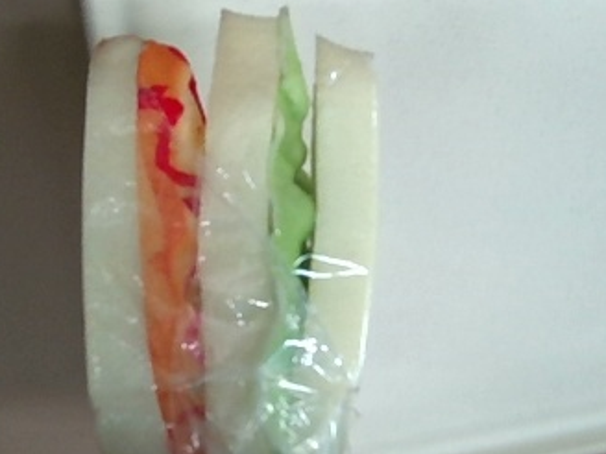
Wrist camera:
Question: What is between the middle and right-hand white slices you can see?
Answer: A wavy green layer that looks like lettuce is between them.

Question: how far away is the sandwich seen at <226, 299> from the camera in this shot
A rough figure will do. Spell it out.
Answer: one hundred eleven millimetres

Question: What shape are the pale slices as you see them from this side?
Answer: They look like long, narrow upright strips.

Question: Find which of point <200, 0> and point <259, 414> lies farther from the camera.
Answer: point <200, 0>

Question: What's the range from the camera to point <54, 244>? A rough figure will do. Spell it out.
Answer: two hundred thirty-two millimetres

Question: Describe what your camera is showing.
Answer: A layered sandwich, seen edge-on, stands out against a plain white surface. It has three pale slices with an orange and red filling on one side and a green leafy layer on the other, and shiny clear plastic covers much of it. The left edge of the view is dark and brownish.

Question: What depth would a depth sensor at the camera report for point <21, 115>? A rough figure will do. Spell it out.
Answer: two hundred ten millimetres

